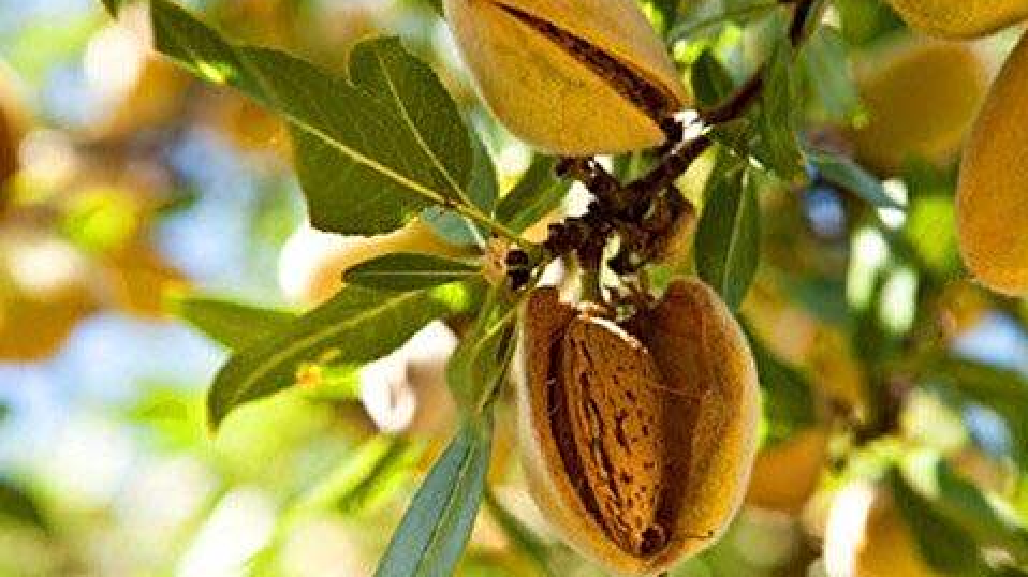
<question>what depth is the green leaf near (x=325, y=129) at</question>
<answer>Depth: 42.7 centimeters.</answer>
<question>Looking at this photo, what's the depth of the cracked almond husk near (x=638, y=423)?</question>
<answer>42.0 centimeters.</answer>
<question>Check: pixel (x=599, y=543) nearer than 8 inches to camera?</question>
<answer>No</answer>
